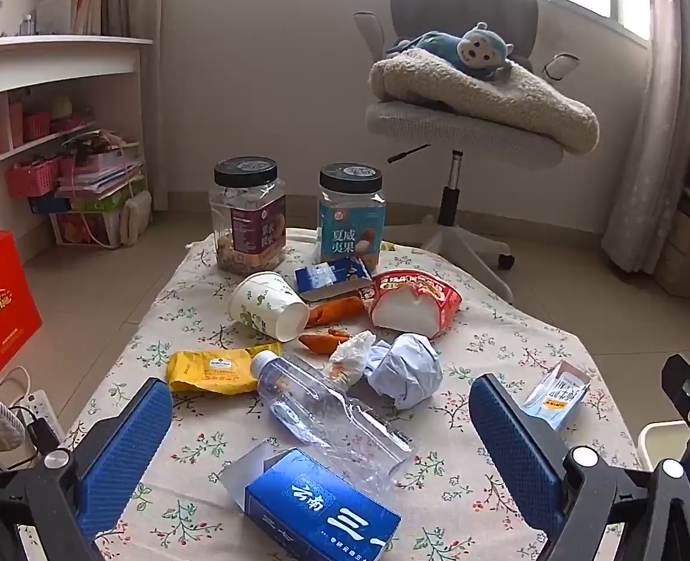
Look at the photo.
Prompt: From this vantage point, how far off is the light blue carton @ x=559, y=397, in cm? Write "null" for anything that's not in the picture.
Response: ~33.9 centimetres

